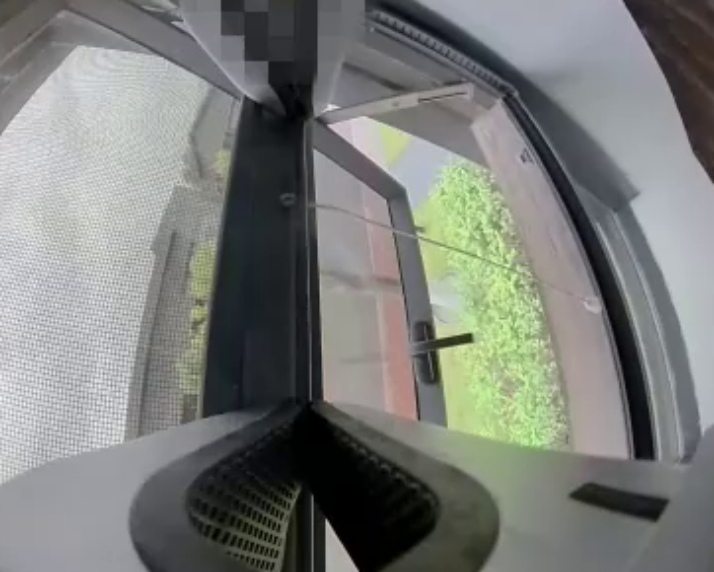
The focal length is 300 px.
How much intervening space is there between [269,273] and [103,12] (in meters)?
0.49

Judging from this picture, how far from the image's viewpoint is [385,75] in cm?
45.0

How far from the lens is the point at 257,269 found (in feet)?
0.39

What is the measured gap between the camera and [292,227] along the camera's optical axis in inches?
4.98

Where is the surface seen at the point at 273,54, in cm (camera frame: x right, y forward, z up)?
(-3.7, 11.7, 11.4)

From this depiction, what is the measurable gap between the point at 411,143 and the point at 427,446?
66.5cm

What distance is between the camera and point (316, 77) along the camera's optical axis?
0.14 metres

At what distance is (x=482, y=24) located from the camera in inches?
15.25

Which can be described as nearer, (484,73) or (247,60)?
(247,60)

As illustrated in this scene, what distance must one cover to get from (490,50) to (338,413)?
618mm

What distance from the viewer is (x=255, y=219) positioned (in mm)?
121

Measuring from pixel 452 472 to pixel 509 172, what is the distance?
1.907ft

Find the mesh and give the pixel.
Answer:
(26, 310)

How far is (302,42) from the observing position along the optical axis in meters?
0.12

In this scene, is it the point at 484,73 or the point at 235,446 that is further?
the point at 484,73

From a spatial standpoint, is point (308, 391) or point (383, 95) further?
point (383, 95)

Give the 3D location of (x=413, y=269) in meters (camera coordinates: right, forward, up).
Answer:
(0.119, 0.633, 0.035)

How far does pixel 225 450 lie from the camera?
0.07 metres
